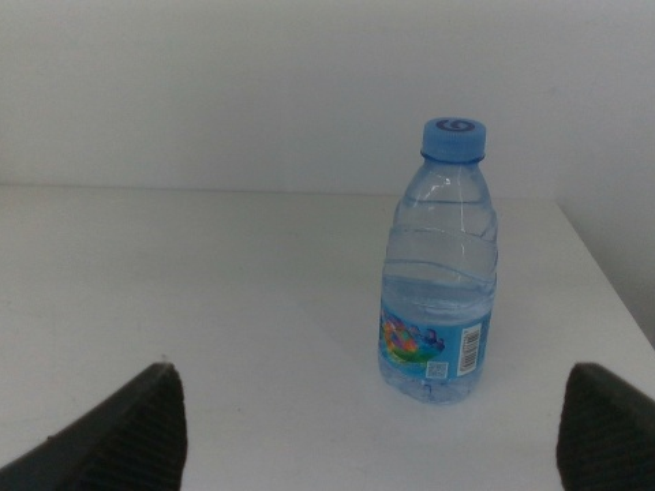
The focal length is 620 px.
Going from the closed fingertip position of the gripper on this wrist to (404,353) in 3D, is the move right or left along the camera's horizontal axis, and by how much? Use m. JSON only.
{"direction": "right", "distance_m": 0.035}

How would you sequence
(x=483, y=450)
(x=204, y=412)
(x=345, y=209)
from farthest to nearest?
(x=345, y=209), (x=204, y=412), (x=483, y=450)

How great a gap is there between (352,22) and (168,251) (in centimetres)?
26.5

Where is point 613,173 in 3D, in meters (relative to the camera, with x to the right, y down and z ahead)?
(0.293, -0.073, 0.629)

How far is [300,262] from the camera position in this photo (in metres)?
0.529

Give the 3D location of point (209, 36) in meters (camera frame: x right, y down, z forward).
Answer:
(-0.109, -0.194, 0.577)

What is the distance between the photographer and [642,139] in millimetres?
609

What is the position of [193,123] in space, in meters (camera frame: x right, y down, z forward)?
(-0.134, -0.122, 0.622)

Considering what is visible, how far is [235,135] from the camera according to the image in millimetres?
627

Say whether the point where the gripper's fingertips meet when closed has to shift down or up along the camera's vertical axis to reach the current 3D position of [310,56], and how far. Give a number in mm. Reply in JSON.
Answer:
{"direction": "up", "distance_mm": 209}

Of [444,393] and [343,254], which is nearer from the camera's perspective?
[444,393]

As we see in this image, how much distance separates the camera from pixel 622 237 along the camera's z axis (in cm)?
66.5

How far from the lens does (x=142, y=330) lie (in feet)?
1.431

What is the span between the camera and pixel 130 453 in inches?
3.66

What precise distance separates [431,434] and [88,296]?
0.901 ft

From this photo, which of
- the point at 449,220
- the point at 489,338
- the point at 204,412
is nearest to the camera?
the point at 449,220

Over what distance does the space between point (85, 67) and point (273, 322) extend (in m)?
0.330

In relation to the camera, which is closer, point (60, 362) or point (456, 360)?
point (456, 360)

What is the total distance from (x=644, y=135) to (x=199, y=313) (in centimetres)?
46.2

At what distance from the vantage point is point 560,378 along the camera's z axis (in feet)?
1.318

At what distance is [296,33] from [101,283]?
0.282 meters

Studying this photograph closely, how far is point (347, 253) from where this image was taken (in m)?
0.546

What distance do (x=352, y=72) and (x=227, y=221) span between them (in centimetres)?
18.6

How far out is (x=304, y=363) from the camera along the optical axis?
412 millimetres

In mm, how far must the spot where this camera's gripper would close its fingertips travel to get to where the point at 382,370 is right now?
274

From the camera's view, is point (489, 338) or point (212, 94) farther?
point (212, 94)

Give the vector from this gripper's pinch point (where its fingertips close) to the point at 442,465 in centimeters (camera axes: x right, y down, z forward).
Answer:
(5.4, 8.9, 21.9)
